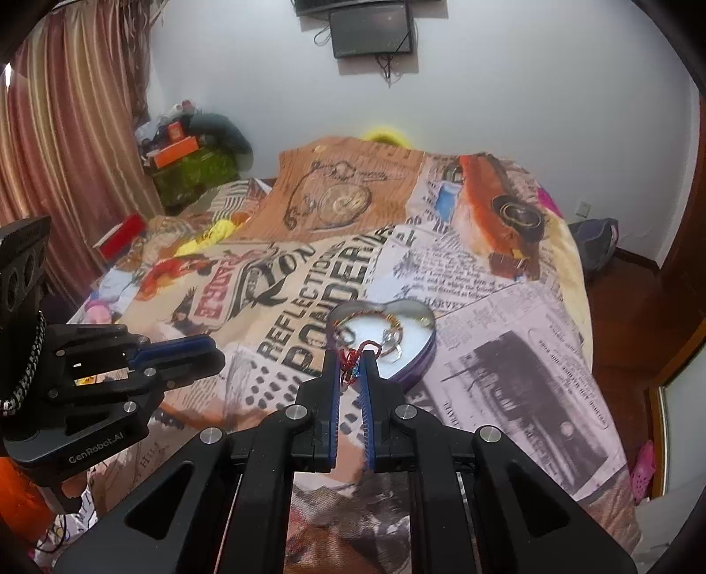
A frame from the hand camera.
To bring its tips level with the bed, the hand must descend 9.1 cm.
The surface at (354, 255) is 1.7 cm above the bed.
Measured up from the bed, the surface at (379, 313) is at 1.5 cm.
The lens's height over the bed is 20.0 cm.
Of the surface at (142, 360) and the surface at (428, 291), the surface at (142, 360) is higher.
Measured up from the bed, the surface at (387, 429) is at 12.2 cm.
